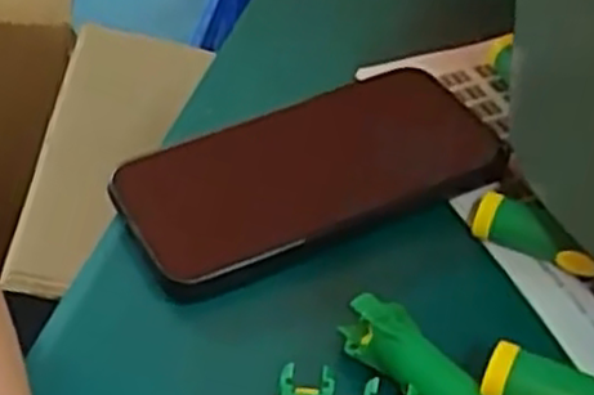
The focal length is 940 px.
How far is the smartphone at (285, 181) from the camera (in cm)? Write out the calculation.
Edges: (133, 239), (471, 110)
True span across the line of sight ≈ 15.4 cm
Span in the image = √((471 - 133)² + (239 - 110)²) = 362 px
Depth = focal length × true span / span in the image = 940 × 15.4 / 362 = 40.0 cm
